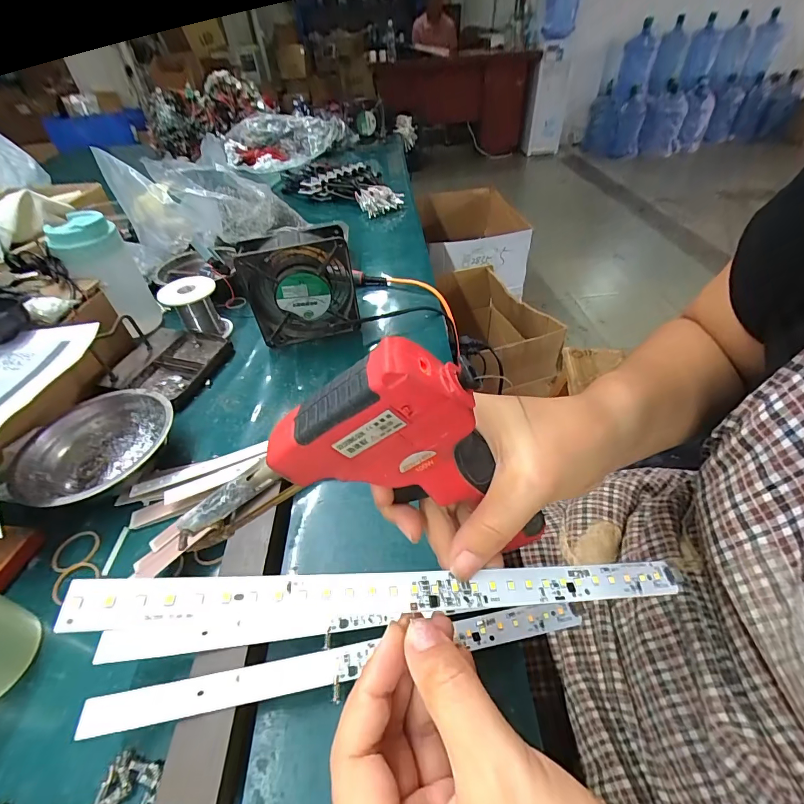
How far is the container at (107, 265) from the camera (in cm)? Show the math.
Edges: (68, 214), (137, 336)
Real span ≈ 17.5 cm
Span in the image = √((137 - 68)² + (336 - 214)²) = 140 px
Focal length ≈ 400 px
Depth = focal length · real span / span in the image = 400 · 17.5 / 140 = 50.0 cm
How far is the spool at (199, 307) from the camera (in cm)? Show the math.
Edges: (157, 291), (230, 334)
Real span ≈ 10.9 cm
Span in the image = √((230 - 157)² + (334 - 291)²) = 85 px
Depth = focal length · real span / span in the image = 400 · 10.9 / 85 = 51.3 cm
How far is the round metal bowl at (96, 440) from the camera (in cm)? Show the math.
Edges: (3, 501), (167, 398)
Real span ≈ 17.6 cm
Span in the image = √((167 - 3)² + (501 - 398)²) = 194 px
Depth = focal length · real span / span in the image = 400 · 17.6 / 194 = 36.3 cm
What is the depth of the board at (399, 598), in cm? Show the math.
Edges: (59, 606), (679, 590)
Real span ≈ 28.5 cm
Span in the image = √((679 - 59)² + (606 - 590)²) = 620 px
Depth = focal length · real span / span in the image = 400 · 28.5 / 620 = 18.4 cm
